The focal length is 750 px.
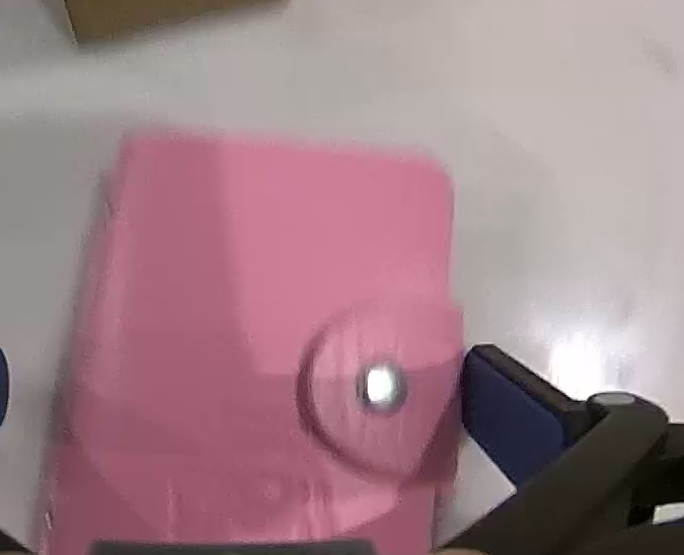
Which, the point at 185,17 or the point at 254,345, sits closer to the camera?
the point at 254,345

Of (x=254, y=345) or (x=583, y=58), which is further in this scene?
(x=583, y=58)

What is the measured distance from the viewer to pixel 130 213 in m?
0.132

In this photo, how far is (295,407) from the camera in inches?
4.87

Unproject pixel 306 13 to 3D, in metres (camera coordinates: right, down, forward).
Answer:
(-0.009, -0.070, 0.193)

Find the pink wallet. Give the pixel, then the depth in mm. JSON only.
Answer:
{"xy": [260, 351], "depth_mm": 126}

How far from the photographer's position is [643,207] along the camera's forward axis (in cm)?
18.6

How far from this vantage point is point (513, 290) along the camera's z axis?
0.573 feet

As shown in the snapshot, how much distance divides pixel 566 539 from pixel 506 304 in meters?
0.107

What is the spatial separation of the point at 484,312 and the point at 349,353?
5.6 centimetres

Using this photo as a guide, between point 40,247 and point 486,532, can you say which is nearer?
point 486,532

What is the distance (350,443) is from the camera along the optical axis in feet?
0.401

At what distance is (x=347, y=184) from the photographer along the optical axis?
0.467 feet

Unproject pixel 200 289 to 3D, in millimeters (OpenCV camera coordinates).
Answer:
(-24, 2, 129)

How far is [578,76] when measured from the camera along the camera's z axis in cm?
19.7

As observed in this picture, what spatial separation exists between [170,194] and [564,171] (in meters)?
0.103

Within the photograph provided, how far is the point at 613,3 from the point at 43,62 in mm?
165

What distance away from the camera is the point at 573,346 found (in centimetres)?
17.2
